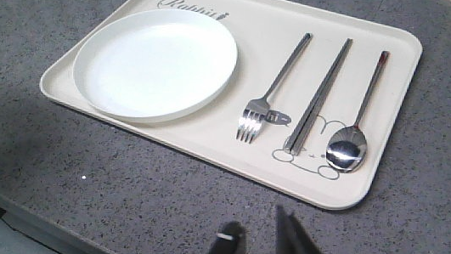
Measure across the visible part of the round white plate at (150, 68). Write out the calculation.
Real size ≈ 18.1 cm
Edge pixels: (75, 80), (236, 51)
Apparent size = √((236 - 75)² + (80 - 51)²) = 164 px
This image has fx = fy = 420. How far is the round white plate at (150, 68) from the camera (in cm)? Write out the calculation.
Depth = focal length · real size / apparent size = 420 · 18.1 / 164 = 46.4 cm
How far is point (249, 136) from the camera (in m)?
0.420
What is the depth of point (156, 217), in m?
0.368
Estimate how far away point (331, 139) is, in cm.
40.4
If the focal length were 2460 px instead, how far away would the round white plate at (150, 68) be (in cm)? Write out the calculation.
Depth = focal length · real size / apparent size = 2460 · 18.1 / 164 = 271.5 cm
